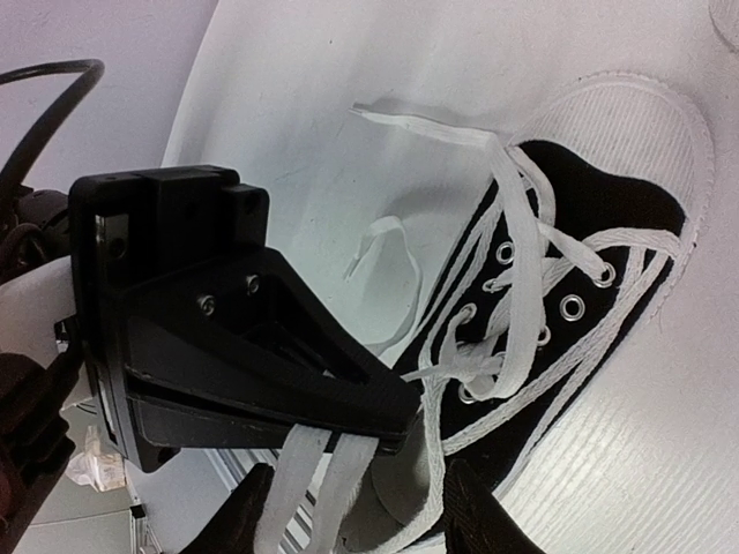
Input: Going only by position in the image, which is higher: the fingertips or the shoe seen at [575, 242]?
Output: In the image, the shoe seen at [575, 242] appears higher than the fingertips.
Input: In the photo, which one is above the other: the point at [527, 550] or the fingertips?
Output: In the photo, the fingertips are above the point at [527, 550].
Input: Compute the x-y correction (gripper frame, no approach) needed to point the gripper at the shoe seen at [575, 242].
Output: Move 0.069 m to the right and 0.045 m up.
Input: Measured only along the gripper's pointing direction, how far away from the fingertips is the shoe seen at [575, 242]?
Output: 0.050 m along the approach axis.
